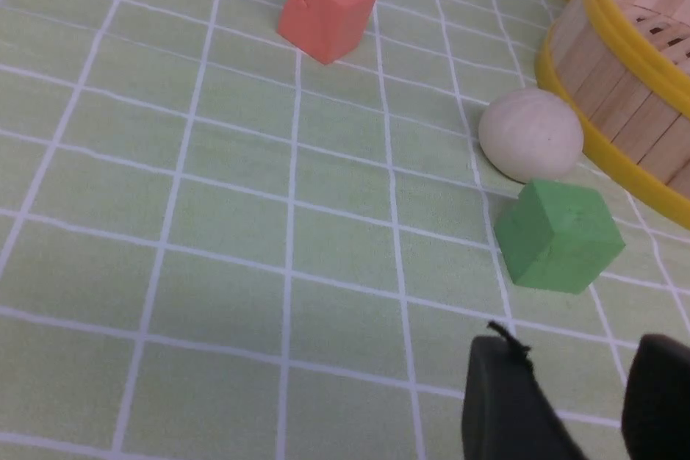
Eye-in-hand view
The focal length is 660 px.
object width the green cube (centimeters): 5.5
